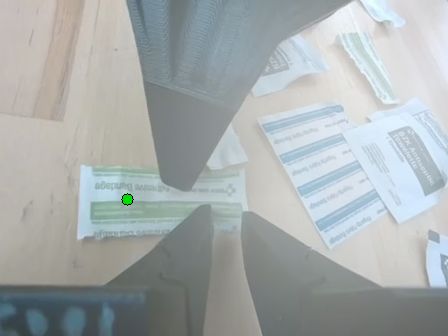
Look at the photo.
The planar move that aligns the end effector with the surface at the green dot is 3.3 centimetres left and 1.1 centimetres up.
